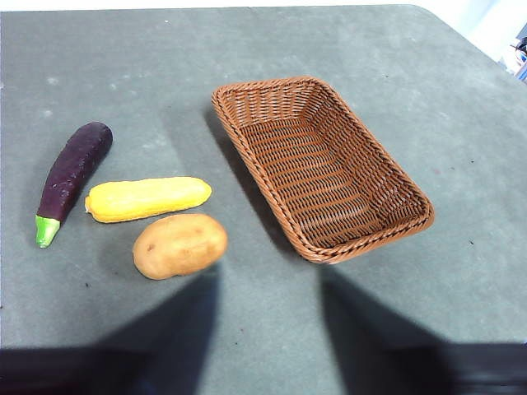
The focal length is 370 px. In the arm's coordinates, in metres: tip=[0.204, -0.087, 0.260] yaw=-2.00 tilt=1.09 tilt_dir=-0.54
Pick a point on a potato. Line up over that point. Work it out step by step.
Potato: pixel (180, 245)
Where the gripper would land: below the picture
Error right in the picture ≈ -0.046 m
Error up in the picture ≈ 0.134 m
Picture right, in the arm's axes = (cos(yaw), sin(yaw)) = (cos(-2.00), sin(-2.00)) = (-0.416, -0.909)
Picture up, in the arm's axes = (-sin(yaw), cos(yaw)) = (0.909, -0.416)
Move = error right · picture right + error up · picture up = -0.046 · (-0.416, -0.909) + 0.134 · (0.909, -0.416) = (0.141, -0.014) m
New position = tip + move = (0.204, -0.087) + (0.141, -0.014) = (0.345, -0.101) m
Length of the move = √(0.141² + (-0.014)²) = 0.142 m
Lined up before the move (within 0.02 m)? 0.142 ≥ 0.02, so no
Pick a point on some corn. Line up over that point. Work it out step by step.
Corn: pixel (149, 199)
Where the gripper would land: below the picture
Error right in the picture ≈ -0.088 m
Error up in the picture ≈ 0.199 m
Picture right, in the arm's axes = (cos(yaw), sin(yaw)) = (cos(-2.00), sin(-2.00)) = (-0.416, -0.909)
Picture up, in the arm's axes = (-sin(yaw), cos(yaw)) = (0.909, -0.416)
Move = error right · picture right + error up · picture up = -0.088 · (-0.416, -0.909) + 0.199 · (0.909, -0.416) = (0.217, -0.003) m
New position = tip + move = (0.204, -0.087) + (0.217, -0.003) = (0.421, -0.090) m
Length of the move = √(0.217² + (-0.003)²) = 0.217 m
Lined up before the move (within 0.02 m)? 0.217 ≥ 0.02, so no
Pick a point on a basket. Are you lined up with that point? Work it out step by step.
Basket: pixel (322, 169)
Where the gripper would land: below the picture
Error right in the picture ≈ 0.126 m
Error up in the picture ≈ 0.312 m
Picture right, in the arm's axes = (cos(yaw), sin(yaw)) = (cos(-2.00), sin(-2.00)) = (-0.416, -0.909)
Picture up, in the arm's axes = (-sin(yaw), cos(yaw)) = (0.909, -0.416)
Move = error right · picture right + error up · picture up = 0.126 · (-0.416, -0.909) + 0.312 · (0.909, -0.416) = (0.231, -0.244) m
New position = tip + move = (0.204, -0.087) + (0.231, -0.244) = (0.435, -0.331) m
Length of the move = √(0.231² + (-0.244)²) = 0.336 m
Lined up (within 0.02 m)? 0.336 ≥ 0.02, so no
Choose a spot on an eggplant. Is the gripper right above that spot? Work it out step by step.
Eggplant: pixel (73, 169)
Where the gripper would land: below the picture
Error right in the picture ≈ -0.173 m
Error up in the picture ≈ 0.226 m
Picture right, in the arm's axes = (cos(yaw), sin(yaw)) = (cos(-2.00), sin(-2.00)) = (-0.416, -0.909)
Picture up, in the arm's axes = (-sin(yaw), cos(yaw)) = (0.909, -0.416)
Move = error right · picture right + error up · picture up = -0.173 · (-0.416, -0.909) + 0.226 · (0.909, -0.416) = (0.277, 0.063) m
New position = tip + move = (0.204, -0.087) + (0.277, 0.063) = (0.481, -0.024) m
Length of the move = √(0.277² + 0.063²) = 0.284 m
Lined up (within 0.02 m)? 0.284 ≥ 0.02, so no
